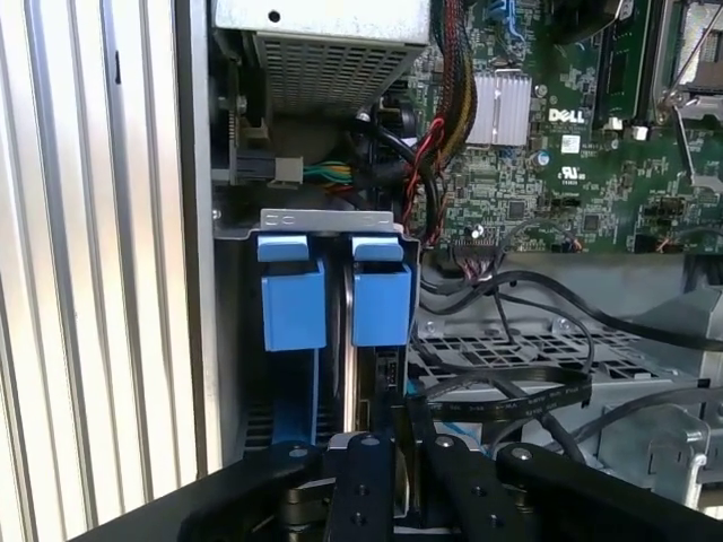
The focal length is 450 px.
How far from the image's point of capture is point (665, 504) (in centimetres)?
7.7

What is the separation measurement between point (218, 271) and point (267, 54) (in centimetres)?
7.3

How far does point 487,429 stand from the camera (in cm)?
23.9

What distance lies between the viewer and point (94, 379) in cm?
30.3

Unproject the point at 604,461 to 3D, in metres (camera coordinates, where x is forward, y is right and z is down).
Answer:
(0.247, 0.136, 0.103)

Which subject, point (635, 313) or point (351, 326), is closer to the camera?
point (351, 326)

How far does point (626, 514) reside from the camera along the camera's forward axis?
0.075m

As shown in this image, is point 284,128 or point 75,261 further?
point 75,261

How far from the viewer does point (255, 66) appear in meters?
0.157

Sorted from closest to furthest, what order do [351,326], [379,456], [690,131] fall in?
[379,456]
[351,326]
[690,131]

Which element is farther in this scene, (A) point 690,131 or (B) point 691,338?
(A) point 690,131

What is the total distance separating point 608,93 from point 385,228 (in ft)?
0.738

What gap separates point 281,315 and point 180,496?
7.2 cm

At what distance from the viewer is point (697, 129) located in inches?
12.19

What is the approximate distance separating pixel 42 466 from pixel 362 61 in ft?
1.109

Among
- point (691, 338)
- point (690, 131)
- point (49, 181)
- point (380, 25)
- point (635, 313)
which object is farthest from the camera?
point (635, 313)

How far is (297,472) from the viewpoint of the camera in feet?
0.311

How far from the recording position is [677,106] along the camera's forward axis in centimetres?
29.9

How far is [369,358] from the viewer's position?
163mm

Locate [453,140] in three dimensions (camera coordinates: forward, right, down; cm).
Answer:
(22.3, 4.6, -6.8)

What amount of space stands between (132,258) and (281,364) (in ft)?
0.400

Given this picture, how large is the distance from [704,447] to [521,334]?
142 mm

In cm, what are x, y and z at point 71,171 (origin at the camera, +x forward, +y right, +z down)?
(27.9, -18.2, -6.7)
